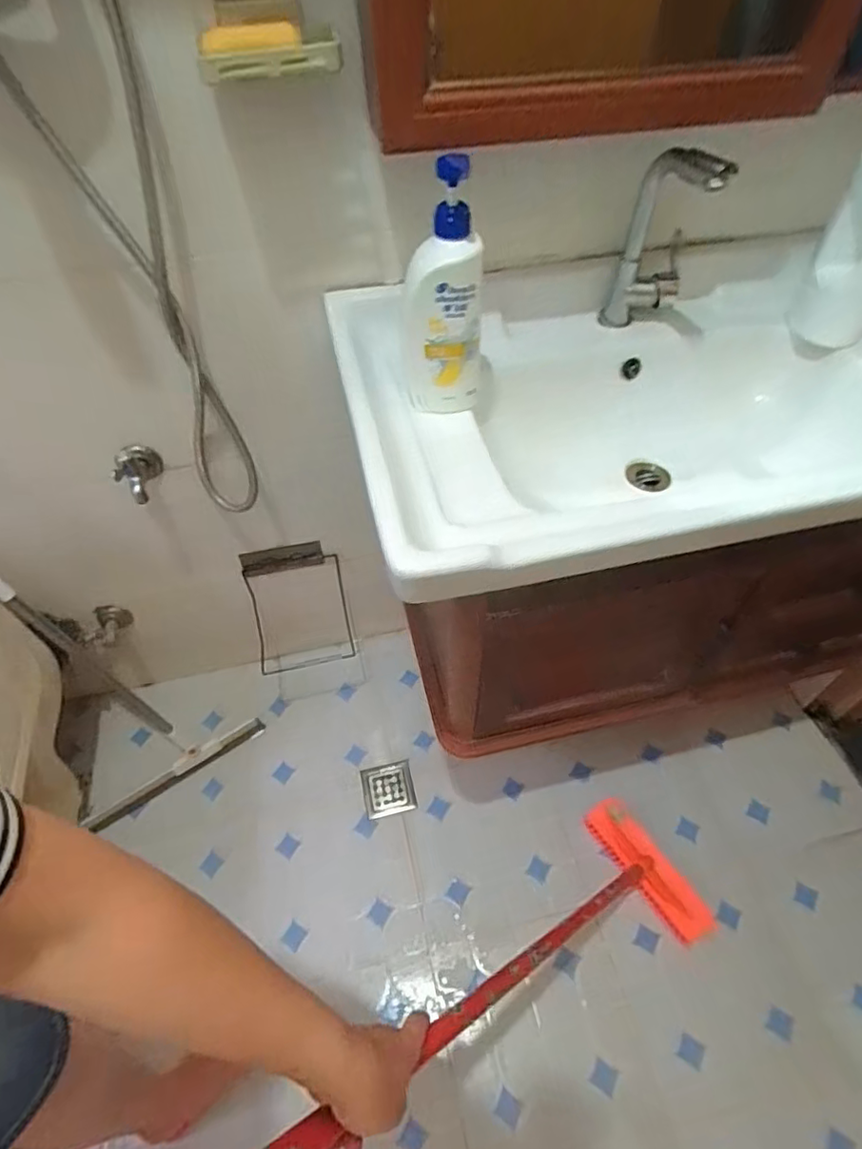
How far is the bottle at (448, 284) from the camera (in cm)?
60.6
